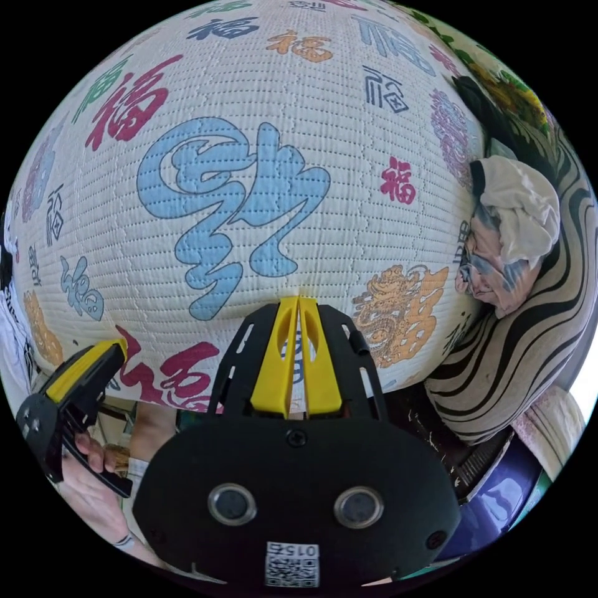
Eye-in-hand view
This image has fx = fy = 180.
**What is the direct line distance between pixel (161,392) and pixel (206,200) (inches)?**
approx. 9.5 inches

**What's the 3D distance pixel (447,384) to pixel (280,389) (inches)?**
approx. 15.2 inches

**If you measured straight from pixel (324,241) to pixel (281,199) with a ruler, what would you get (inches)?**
approx. 1.8 inches

